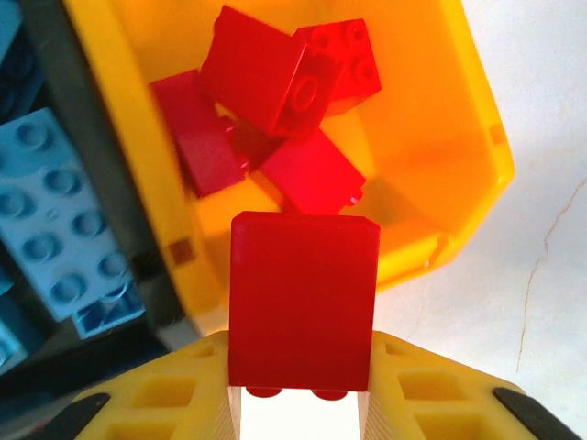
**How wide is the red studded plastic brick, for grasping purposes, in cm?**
roughly 3.0 centimetres

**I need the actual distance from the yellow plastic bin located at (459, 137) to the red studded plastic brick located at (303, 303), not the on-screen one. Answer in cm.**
roughly 9.9 centimetres

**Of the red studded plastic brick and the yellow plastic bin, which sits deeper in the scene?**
the yellow plastic bin

